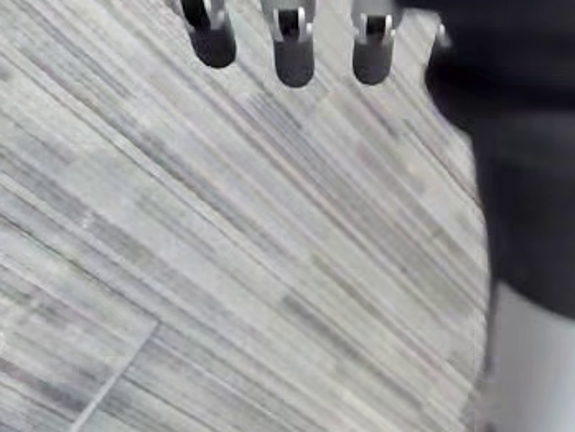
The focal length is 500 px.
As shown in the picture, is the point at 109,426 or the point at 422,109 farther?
the point at 422,109

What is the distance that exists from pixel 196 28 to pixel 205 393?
0.596m

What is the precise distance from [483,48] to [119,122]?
0.609m

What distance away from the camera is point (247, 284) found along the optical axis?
0.697 meters

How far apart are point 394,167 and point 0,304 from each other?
1.808 feet

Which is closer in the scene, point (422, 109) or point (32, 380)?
point (32, 380)

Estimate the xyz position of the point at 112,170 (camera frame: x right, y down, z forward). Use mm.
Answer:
(-200, -55, 610)

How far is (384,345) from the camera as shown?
81.4 centimetres

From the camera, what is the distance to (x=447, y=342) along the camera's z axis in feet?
2.889

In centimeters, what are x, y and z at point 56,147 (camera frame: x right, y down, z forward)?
(-25.0, -7.8, 58.2)

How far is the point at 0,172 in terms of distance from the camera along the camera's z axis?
0.561 meters

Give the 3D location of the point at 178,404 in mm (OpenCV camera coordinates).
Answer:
(-128, 227, 663)

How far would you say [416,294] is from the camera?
33.12 inches

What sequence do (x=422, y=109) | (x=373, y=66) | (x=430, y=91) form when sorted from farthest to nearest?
(x=422, y=109), (x=373, y=66), (x=430, y=91)

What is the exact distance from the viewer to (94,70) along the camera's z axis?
0.594m

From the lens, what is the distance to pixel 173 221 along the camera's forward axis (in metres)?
0.646

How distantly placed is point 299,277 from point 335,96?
27.7 centimetres

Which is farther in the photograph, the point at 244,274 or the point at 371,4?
the point at 244,274

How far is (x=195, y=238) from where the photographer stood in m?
0.660

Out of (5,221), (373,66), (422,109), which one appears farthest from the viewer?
(422,109)

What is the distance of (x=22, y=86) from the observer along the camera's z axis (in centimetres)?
56.3

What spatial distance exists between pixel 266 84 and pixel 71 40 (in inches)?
9.44

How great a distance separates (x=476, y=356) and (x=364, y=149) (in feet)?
1.494
